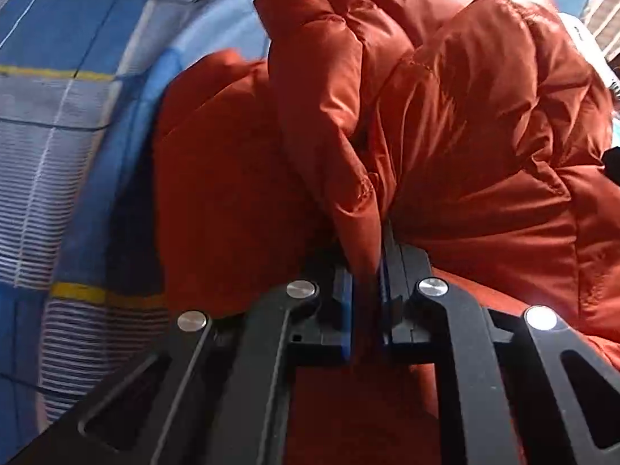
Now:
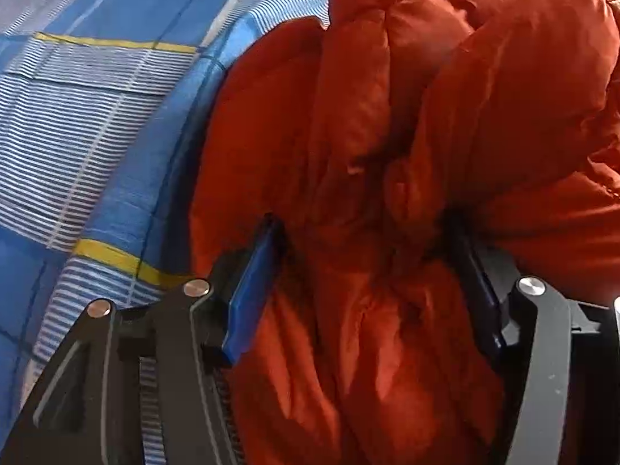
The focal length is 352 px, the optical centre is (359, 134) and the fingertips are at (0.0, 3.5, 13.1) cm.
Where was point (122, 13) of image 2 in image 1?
[39, 38]
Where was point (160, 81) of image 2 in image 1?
[86, 114]
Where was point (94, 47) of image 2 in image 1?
[18, 77]
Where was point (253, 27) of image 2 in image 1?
[173, 52]
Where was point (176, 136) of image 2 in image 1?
[117, 173]
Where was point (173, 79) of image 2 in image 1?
[98, 111]
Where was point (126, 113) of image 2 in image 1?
[59, 149]
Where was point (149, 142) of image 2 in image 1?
[94, 178]
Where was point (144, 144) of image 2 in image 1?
[91, 181]
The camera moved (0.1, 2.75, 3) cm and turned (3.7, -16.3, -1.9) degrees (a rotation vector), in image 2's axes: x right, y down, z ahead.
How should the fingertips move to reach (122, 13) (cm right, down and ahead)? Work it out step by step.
Match in image 1: (39, 38)
Lens distortion: too large to triangulate
Estimated depth ≈ 23.1 cm
Right of the camera ≈ -19.8 cm
Down from the camera ≈ -10.0 cm
Offset = (right, down, depth) - fingertips = (-19.8, -10.0, 23.1) - (0.0, 3.5, 13.1) = (-19.8, -13.5, 10.0) cm
Between the fingers? no
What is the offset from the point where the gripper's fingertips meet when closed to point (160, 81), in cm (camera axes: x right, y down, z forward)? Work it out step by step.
Match in image 1: (86, 114)
Lens distortion: too large to triangulate
Estimated depth ≈ 19.3 cm
Right of the camera ≈ -12.4 cm
Down from the camera ≈ -3.3 cm
Offset = (right, down, depth) - fingertips = (-12.4, -3.3, 19.3) - (0.0, 3.5, 13.1) = (-12.4, -6.8, 6.2) cm
Between the fingers? no
